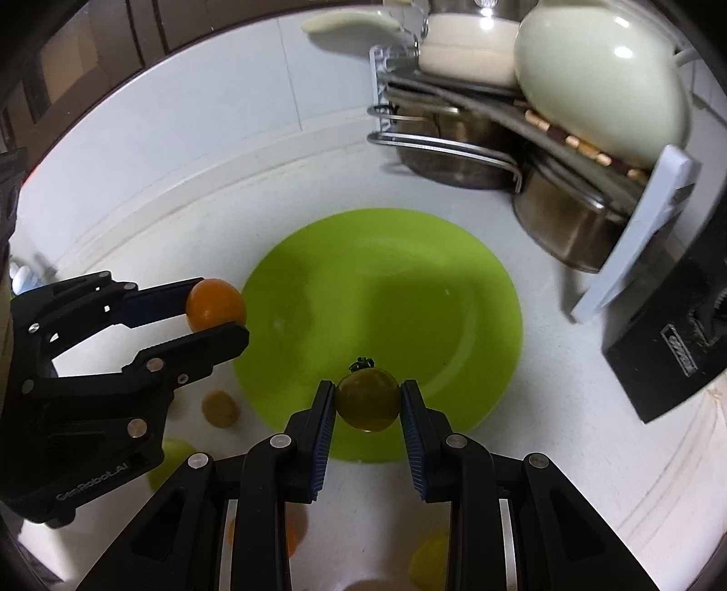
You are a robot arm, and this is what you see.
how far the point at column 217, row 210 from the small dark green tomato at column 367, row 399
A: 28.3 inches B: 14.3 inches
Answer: B
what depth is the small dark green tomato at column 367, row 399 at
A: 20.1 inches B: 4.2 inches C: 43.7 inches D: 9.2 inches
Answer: B
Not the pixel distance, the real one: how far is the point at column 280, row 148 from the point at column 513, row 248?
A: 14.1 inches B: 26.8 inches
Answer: A
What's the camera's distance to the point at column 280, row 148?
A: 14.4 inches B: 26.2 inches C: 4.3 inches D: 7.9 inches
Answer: A
